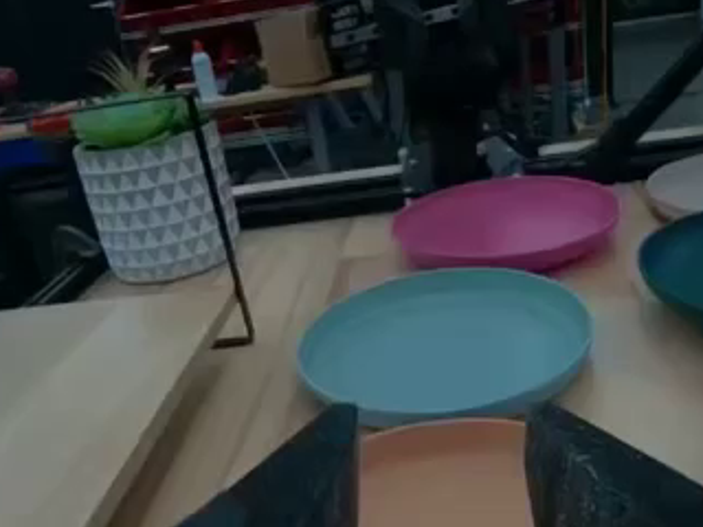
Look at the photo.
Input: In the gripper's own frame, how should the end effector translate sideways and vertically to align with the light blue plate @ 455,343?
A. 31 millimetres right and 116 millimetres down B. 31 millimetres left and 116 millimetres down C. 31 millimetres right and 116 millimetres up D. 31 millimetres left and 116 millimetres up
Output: A
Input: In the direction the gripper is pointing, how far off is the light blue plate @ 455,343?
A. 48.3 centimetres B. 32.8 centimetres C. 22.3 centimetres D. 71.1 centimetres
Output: B
